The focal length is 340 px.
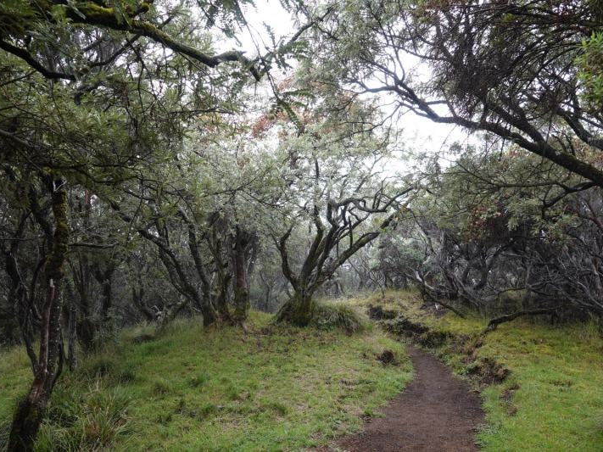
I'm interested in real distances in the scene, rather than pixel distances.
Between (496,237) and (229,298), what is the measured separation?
10.9 metres

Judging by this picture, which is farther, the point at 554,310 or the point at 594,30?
the point at 554,310

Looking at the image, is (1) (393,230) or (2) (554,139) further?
(1) (393,230)

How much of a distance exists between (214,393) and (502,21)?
739 cm

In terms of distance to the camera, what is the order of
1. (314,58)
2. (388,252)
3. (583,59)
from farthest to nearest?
1. (388,252)
2. (314,58)
3. (583,59)

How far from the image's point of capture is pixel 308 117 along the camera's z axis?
41.5ft

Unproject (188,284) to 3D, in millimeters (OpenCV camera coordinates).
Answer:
(-3164, 1646, 9516)

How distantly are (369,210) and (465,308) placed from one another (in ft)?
18.6

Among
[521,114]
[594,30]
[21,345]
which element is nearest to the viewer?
[594,30]

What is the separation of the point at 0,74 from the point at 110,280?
9.21 metres

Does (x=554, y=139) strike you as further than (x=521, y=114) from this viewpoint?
Yes

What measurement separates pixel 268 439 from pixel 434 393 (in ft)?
14.3

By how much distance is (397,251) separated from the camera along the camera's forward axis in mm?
16252

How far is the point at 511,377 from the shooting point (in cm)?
700

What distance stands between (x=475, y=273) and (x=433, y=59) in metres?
10.9

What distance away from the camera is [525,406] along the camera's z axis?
5.64 metres

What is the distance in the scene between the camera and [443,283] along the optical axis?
13663 millimetres

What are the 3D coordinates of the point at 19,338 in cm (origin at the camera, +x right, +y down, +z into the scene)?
(-1109, 443, 1336)

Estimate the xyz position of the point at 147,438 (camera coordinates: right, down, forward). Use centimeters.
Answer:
(-223, 309, 491)

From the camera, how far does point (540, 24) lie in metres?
3.22

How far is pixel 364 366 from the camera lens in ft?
28.4

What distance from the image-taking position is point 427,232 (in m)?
13.6

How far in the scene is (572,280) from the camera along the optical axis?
26.1 feet
